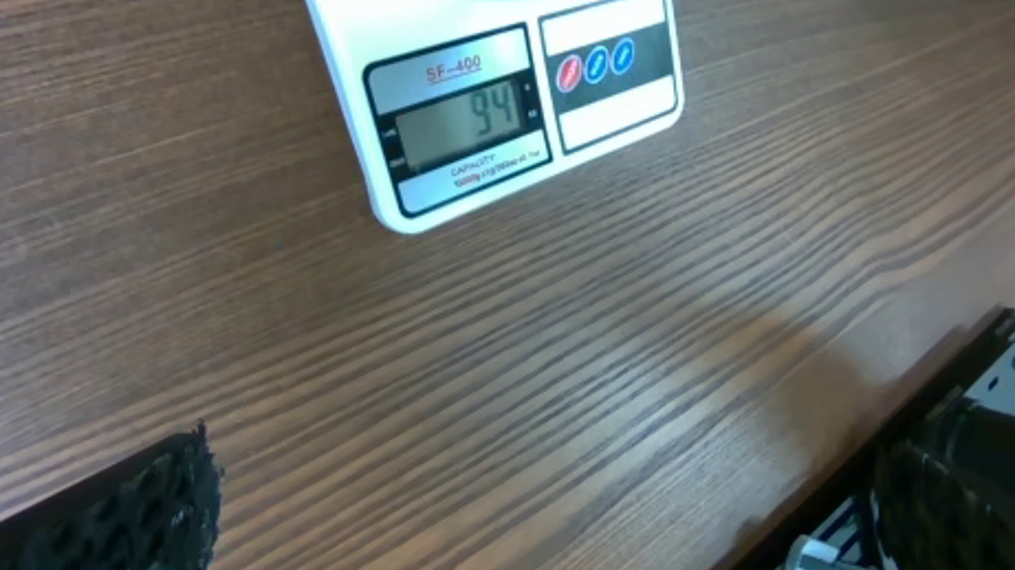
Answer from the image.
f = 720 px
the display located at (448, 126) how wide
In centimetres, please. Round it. 2 cm or so.
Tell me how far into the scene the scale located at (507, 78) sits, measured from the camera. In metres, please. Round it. Its depth is about 0.27 m.
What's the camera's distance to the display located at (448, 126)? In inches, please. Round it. 10 in from the camera.
